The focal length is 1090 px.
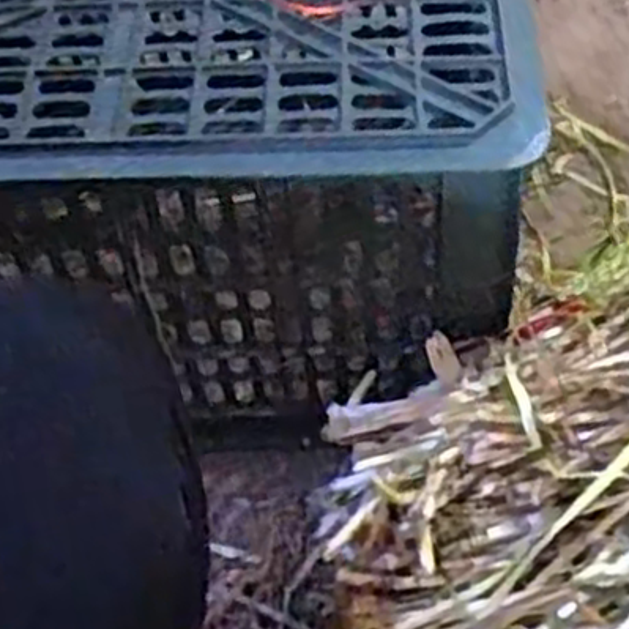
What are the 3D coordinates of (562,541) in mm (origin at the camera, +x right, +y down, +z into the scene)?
(137, 124, 614)

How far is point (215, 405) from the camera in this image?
0.801 metres

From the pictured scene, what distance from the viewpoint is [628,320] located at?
68.2cm

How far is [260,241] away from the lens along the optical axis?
0.651 m

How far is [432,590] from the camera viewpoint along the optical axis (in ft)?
2.031

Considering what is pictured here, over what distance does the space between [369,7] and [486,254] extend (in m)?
0.169

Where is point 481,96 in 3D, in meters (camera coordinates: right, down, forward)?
(0.095, -0.124, 0.609)

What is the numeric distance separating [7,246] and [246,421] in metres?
0.236

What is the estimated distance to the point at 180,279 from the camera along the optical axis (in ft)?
2.254

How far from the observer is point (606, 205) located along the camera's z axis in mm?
943

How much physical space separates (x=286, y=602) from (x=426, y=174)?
0.318 metres

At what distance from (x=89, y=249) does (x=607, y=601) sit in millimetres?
350

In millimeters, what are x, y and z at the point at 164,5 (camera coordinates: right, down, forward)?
(-94, -195, 673)

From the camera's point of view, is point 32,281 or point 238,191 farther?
point 32,281

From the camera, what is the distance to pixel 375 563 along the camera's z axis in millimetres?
625

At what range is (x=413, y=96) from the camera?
614 millimetres

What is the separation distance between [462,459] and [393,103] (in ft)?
0.678

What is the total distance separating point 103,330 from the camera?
0.736 m

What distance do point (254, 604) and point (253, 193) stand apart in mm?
298
